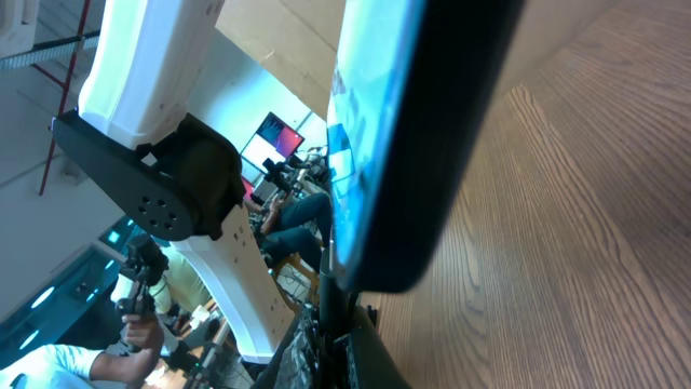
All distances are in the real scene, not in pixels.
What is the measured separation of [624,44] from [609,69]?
0.05m

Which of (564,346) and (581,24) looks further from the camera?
(581,24)

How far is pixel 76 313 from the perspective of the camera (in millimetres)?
4024

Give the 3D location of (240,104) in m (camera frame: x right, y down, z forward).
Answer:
(-1.096, -0.948, 3.753)

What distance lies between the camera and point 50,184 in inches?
155.40

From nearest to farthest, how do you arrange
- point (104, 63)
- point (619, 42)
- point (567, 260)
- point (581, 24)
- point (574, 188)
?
point (104, 63)
point (567, 260)
point (574, 188)
point (619, 42)
point (581, 24)

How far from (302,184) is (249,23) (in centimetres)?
200.3

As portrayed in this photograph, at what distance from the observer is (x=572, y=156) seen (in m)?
0.46

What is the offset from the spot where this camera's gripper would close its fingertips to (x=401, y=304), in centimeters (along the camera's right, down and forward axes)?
(9.3, 14.1, 45.8)

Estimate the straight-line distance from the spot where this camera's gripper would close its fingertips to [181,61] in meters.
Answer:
0.22

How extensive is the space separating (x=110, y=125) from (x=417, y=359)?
1.365 ft

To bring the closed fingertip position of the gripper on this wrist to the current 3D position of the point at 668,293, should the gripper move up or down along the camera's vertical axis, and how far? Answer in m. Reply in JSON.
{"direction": "down", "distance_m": 0.044}

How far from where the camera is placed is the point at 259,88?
366.8cm

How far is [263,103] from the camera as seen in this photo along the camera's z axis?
3.71 m

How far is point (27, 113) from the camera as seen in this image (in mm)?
3380

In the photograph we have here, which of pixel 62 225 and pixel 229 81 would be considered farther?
pixel 62 225

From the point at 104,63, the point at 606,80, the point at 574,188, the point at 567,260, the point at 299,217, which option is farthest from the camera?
the point at 299,217

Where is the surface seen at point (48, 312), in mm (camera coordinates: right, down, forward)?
(-3258, 1329, 3840)

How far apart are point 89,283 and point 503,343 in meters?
5.05

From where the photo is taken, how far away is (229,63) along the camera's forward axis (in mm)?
3637

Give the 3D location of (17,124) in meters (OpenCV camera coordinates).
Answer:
(-3.143, -0.657, 3.362)

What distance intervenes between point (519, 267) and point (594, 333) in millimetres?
117

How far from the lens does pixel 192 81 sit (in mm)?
263

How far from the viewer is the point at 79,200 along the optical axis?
4177mm

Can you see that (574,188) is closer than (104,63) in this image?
No

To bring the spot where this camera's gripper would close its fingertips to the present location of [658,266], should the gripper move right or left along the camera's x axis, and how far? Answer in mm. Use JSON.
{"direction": "right", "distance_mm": 265}

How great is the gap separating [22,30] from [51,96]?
5.651 feet
